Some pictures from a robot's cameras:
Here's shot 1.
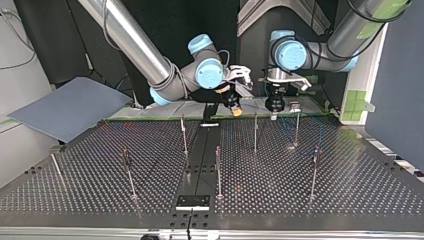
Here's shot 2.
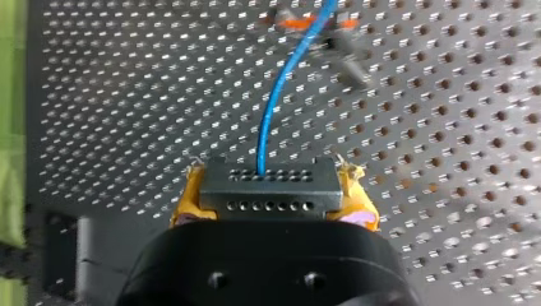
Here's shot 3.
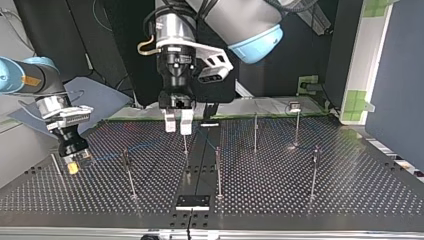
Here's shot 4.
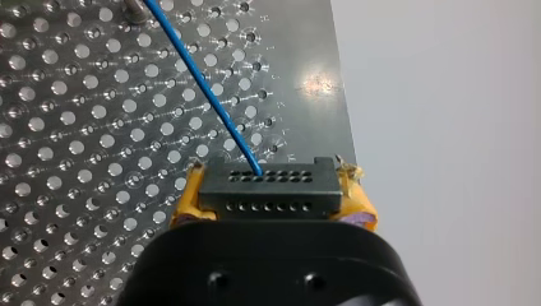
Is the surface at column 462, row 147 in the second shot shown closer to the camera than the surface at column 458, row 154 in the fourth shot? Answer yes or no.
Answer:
Yes
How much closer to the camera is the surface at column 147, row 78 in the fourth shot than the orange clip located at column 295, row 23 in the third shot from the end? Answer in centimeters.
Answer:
7.7 cm
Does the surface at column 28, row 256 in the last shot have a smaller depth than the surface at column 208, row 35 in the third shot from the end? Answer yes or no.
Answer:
Yes
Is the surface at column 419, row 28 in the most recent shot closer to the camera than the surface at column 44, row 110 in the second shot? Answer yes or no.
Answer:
Yes
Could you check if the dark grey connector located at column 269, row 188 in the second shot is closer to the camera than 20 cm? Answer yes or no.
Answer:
Yes
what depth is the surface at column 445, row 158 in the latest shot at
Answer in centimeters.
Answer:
35.0 cm
